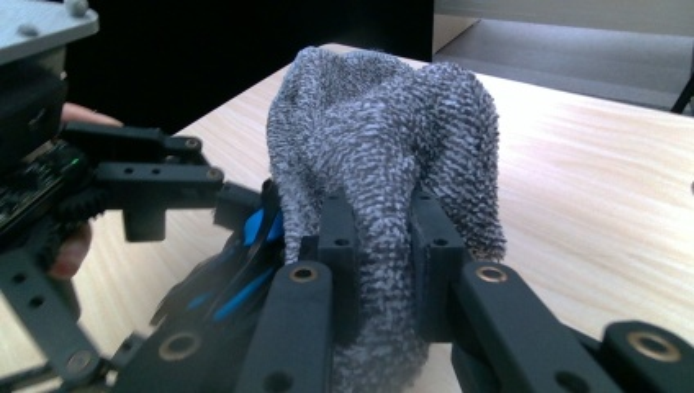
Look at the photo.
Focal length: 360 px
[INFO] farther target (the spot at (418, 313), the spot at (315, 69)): the spot at (315, 69)
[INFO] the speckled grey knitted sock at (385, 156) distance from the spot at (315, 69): 78 mm
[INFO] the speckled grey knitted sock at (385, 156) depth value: 97 mm
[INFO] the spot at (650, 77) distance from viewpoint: 1252 mm
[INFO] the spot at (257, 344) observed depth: 52 mm
